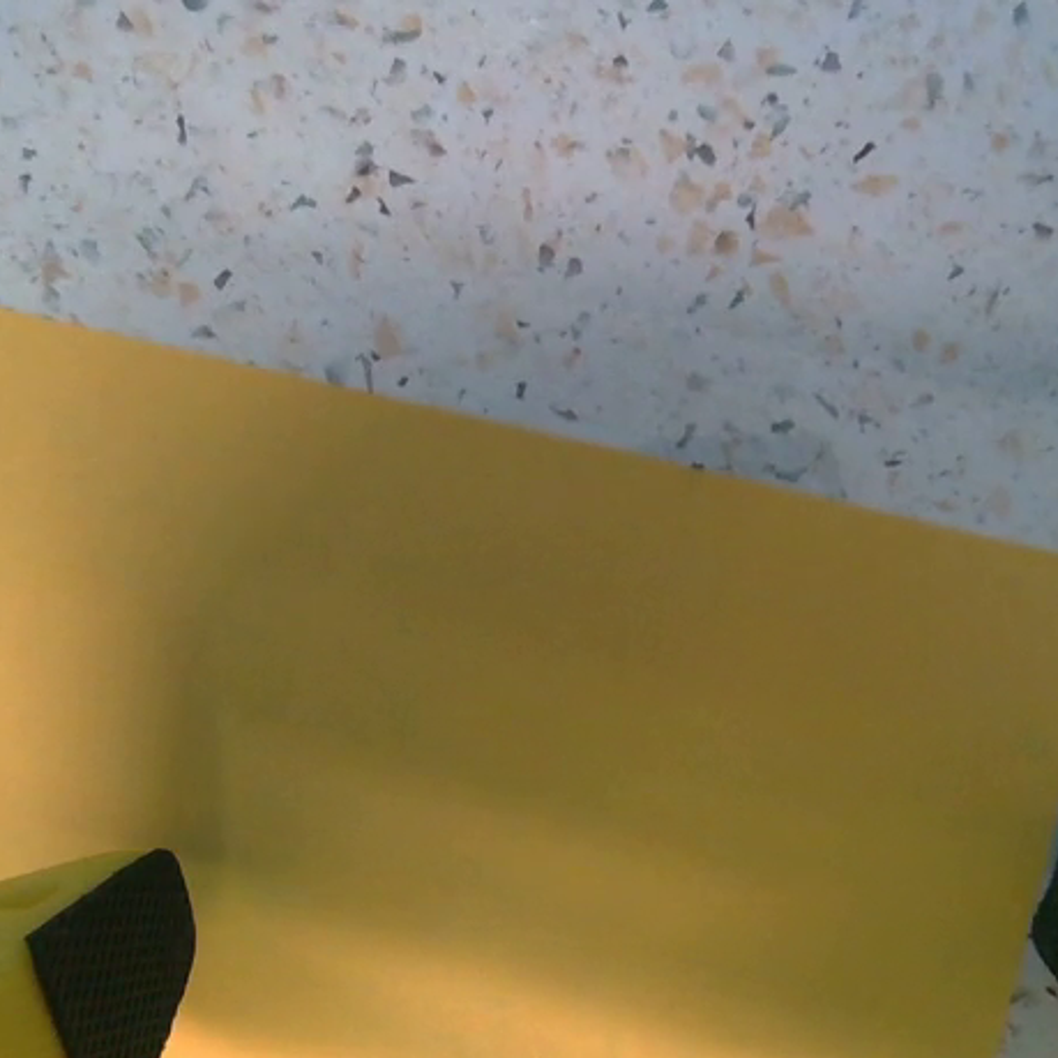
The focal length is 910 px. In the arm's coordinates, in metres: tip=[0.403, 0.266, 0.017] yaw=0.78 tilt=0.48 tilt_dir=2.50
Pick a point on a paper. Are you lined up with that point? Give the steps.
Paper: at (575, 773)
Where the gripper would land: (623, 882)
Gap right in the image ≈ -0.005 m
Gap up in the image ≈ 0.012 m
Image right, in the arm's axes = (cos(yaw), sin(yaw)) = (cos(0.78), sin(0.78)) = (0.711, 0.703)
Image up, in the arm's axes = (-sin(yaw), cos(yaw)) = (-0.703, 0.711)
Move = gap right * image right + gap up * image up = -0.005 * (0.711, 0.703) + 0.012 * (-0.703, 0.711) = (-0.012, 0.005) m
Goal = tip + move = (0.403, 0.266) + (-0.012, 0.005) = (0.391, 0.271) m
Distance to move = sqrt((-0.012)^2 + 0.005^2) = 0.013 m
Lined up (within 0.02 m)? 0.013 < 0.02, so yes
